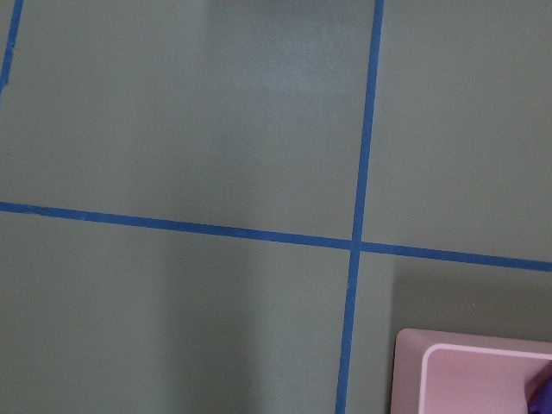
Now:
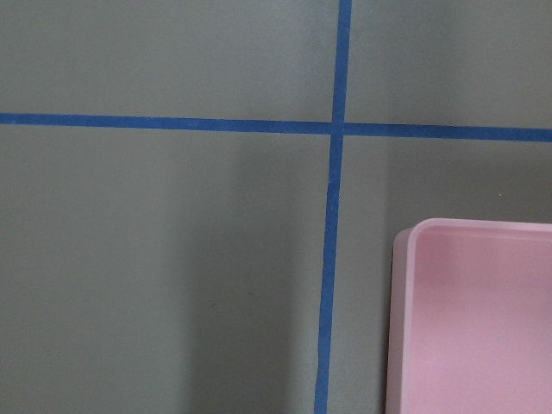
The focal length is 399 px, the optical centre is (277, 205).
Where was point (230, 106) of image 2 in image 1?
[273, 221]
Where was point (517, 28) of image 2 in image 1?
[488, 182]
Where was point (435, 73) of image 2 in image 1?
[429, 210]
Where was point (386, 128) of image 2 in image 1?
[393, 248]
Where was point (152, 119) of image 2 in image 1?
[207, 227]
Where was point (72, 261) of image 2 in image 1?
[129, 342]
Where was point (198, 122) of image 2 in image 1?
[246, 232]
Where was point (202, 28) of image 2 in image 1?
[253, 157]
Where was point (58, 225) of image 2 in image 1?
[118, 310]
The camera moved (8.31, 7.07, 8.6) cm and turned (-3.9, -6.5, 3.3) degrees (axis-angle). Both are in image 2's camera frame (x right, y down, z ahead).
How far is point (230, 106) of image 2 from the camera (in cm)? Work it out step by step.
Same point in image 1: (273, 221)
Lens distortion: small
Corrected for the turn = (273, 221) rotated by (3.9, 6.5, -3.3) degrees = (319, 193)
Shift in x = 319 - 230 = 89 px
Pixels from centre = 319 - 277 = 42 px
Depth = (focal length * move right - pixels from centre * move ahead) / shift = (399 * 8.31 - 42 * 8.6) / 89 = (3315.69 - 361.2) / 89 = 2954.49 / 89 = 33.2 cm
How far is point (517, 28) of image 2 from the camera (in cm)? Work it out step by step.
Same point in image 1: (488, 182)
Lens distortion: small
Corrected for the turn = (488, 182) rotated by (3.9, 6.5, -3.3) degrees = (549, 137)
Shift in y = 137 - 28 = 109 px
Pixels from centre = 137 - 205 = -68 px
Depth = (focal length * move down - pixels from centre * move ahead) / shift = (399 * 7.07 - (-68) * 8.6) / 109 = (2820.93 - (-584.8)) / 109 = 3405.73 / 109 = 31.2 cm
